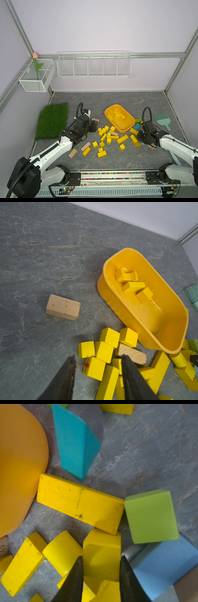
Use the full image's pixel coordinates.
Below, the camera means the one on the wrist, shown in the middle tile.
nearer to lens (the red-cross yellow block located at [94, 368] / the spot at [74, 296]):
the red-cross yellow block located at [94, 368]
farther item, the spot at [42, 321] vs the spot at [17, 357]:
the spot at [42, 321]
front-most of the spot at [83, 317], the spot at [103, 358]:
the spot at [103, 358]
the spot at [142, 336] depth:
25.0 cm
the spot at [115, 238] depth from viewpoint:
40.1 cm
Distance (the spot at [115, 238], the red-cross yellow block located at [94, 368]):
38.8 cm
